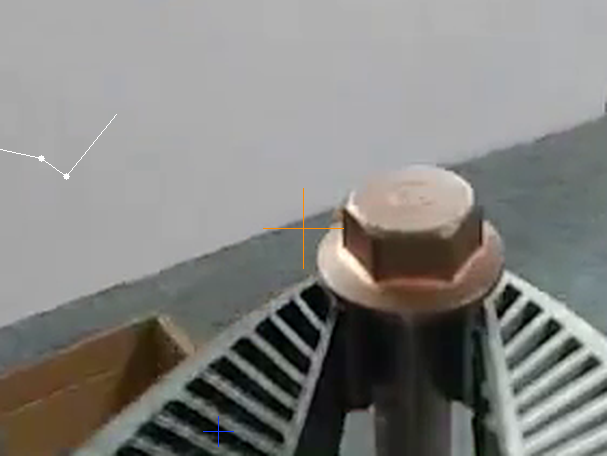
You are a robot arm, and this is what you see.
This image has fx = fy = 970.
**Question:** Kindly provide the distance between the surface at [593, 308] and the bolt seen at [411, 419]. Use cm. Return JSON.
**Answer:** {"answer_cm": 43.1}

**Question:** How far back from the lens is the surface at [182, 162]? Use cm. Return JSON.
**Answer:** {"answer_cm": 54.9}

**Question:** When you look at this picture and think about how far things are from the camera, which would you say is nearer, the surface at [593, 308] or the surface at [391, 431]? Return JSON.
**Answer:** {"answer": "surface at [391, 431]"}

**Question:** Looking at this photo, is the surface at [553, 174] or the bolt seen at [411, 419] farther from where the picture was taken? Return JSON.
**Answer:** {"answer": "surface at [553, 174]"}

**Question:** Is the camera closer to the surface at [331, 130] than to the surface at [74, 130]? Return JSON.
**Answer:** {"answer": false}

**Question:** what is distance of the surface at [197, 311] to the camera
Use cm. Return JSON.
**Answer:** {"answer_cm": 54.6}

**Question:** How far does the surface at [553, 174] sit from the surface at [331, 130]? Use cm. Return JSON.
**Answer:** {"answer_cm": 18.2}

